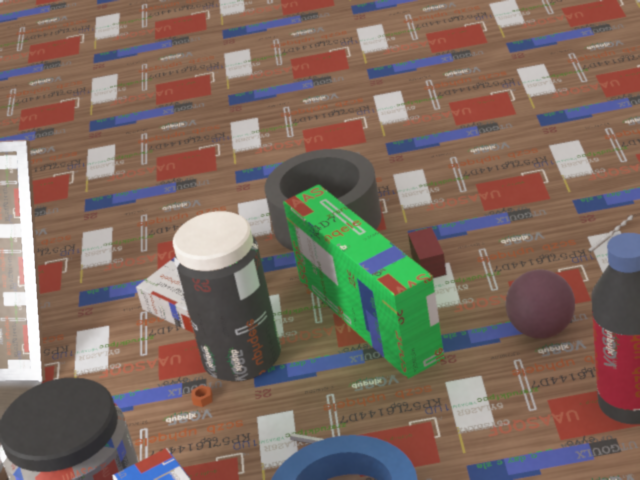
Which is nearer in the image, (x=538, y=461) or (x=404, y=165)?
(x=538, y=461)

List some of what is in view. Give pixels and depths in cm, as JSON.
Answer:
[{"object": "jar", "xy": [65, 433], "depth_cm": 98.5}, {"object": "nut", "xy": [204, 394], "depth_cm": 122.5}]

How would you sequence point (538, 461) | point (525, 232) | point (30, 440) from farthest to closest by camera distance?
1. point (525, 232)
2. point (538, 461)
3. point (30, 440)

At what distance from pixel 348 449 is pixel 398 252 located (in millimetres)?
173

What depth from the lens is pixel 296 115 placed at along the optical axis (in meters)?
1.563

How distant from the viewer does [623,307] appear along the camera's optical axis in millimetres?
1060

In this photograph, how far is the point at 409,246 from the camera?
1346mm

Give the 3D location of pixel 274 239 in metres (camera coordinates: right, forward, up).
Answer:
(-0.043, 1.389, 0.000)

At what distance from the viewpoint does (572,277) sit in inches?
50.15

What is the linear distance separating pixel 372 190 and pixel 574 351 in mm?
262

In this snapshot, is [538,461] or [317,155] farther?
[317,155]

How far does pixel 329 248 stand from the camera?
1229mm

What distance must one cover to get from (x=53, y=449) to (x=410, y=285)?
12.75 inches

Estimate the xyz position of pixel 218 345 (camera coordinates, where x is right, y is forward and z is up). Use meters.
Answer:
(-0.083, 1.204, -0.086)

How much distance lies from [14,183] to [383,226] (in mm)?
347

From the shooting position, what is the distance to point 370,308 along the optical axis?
47.48 inches

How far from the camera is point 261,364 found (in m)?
1.223

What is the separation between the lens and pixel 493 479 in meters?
1.099
